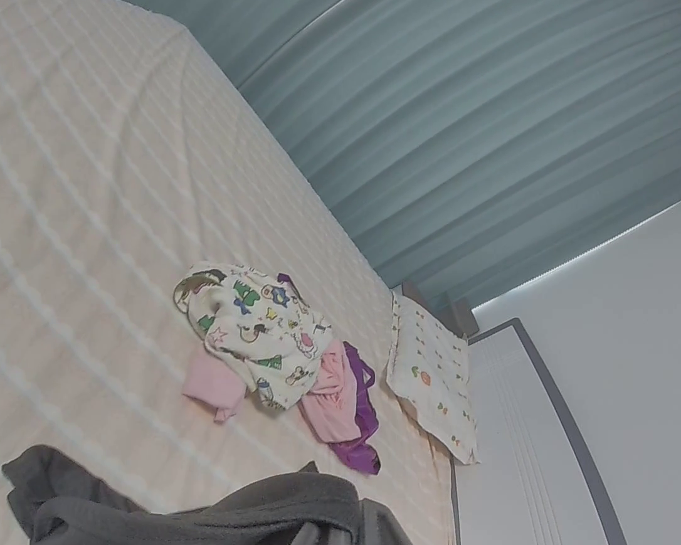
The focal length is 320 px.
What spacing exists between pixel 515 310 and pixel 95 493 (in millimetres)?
1736

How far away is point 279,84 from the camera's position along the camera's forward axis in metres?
1.546

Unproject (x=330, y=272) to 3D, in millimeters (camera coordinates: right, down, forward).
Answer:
(-31, -1, 1026)

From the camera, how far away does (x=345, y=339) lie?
845 mm

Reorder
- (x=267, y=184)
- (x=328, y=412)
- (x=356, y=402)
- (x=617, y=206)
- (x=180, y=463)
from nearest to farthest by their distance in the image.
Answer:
(x=180, y=463) → (x=328, y=412) → (x=356, y=402) → (x=267, y=184) → (x=617, y=206)

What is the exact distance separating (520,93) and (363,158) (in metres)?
0.824

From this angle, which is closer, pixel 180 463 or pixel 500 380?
pixel 180 463

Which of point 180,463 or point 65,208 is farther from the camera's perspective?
point 65,208

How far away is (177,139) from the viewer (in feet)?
2.321

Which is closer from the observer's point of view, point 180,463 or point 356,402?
point 180,463

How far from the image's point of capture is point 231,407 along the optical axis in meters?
0.395

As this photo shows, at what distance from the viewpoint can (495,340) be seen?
1389mm

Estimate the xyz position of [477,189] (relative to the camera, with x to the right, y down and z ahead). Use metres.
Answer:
(0.679, -0.434, 1.573)

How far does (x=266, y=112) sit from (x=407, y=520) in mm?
1793

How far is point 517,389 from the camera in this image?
3.466 feet

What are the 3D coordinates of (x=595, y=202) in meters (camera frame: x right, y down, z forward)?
(1.328, -0.425, 1.456)

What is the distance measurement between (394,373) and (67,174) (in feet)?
2.932

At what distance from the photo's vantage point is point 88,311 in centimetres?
34.0

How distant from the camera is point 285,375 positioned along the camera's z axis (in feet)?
1.573

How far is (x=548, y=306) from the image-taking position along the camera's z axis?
4.533ft

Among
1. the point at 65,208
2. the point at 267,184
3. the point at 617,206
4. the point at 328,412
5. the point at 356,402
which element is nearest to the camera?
the point at 65,208

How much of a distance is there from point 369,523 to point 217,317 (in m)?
0.425

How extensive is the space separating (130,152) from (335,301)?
61.9 cm
